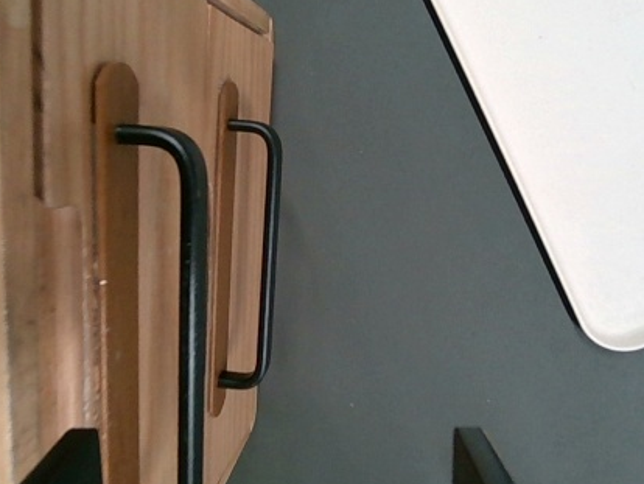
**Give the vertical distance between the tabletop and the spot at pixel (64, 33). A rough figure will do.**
0.31 m

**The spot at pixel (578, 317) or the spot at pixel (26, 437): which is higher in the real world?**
the spot at pixel (26, 437)

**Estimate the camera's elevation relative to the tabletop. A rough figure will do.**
0.48 m

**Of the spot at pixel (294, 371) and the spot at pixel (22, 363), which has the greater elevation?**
the spot at pixel (22, 363)

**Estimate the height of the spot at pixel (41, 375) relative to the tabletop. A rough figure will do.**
0.32 m

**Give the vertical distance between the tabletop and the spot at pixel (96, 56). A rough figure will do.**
0.29 m

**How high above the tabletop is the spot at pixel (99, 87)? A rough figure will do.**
0.29 m

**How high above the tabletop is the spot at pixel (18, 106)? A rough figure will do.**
0.33 m

